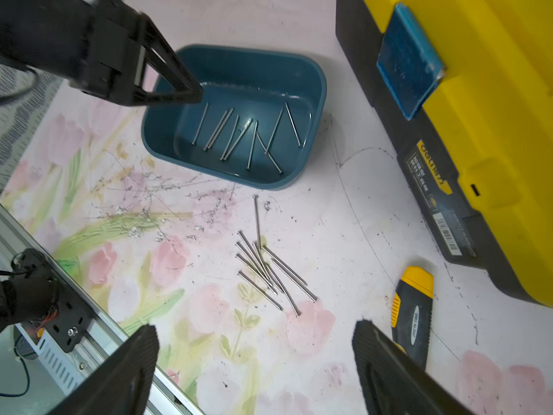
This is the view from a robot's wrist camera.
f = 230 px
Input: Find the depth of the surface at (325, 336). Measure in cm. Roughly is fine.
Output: 30 cm.
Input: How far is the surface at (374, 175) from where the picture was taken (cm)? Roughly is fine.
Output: 32 cm.
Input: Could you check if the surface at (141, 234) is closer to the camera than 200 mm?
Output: No.
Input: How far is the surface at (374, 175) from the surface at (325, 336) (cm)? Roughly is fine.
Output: 20 cm.
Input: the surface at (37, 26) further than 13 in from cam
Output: No.
